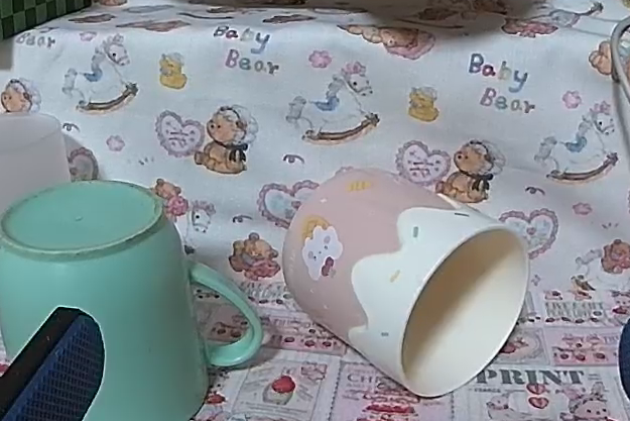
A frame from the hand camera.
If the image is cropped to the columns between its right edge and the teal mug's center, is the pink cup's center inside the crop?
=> yes
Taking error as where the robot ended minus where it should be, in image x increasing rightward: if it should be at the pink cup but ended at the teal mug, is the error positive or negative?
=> negative
